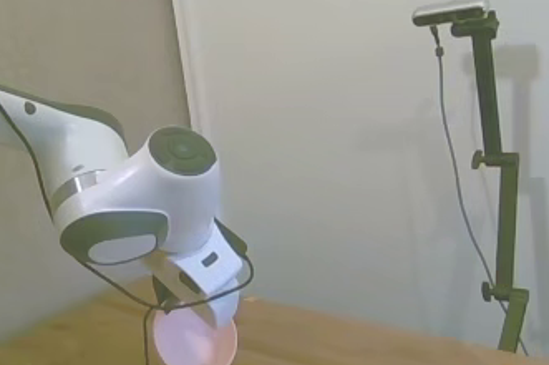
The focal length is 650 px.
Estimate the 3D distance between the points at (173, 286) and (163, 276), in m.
0.02
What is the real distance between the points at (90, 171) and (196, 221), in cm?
12.0
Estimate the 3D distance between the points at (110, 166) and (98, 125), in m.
0.06
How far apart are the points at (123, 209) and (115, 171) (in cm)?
3.9
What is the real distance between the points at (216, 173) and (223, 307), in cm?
19.1
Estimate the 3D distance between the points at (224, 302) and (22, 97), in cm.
32.3
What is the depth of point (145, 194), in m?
0.64
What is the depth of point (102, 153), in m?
0.67
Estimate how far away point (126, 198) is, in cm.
63.8
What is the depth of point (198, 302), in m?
0.80
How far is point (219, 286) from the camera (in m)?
0.74
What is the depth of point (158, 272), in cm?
83.4
